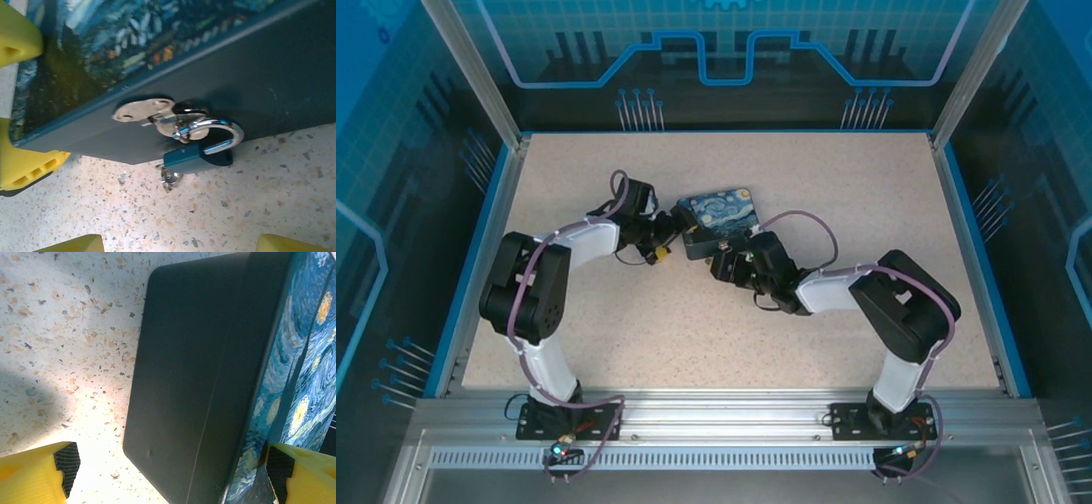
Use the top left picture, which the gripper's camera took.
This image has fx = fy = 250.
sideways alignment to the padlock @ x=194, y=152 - Right 6 millimeters
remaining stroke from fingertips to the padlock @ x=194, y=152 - 29 millimeters
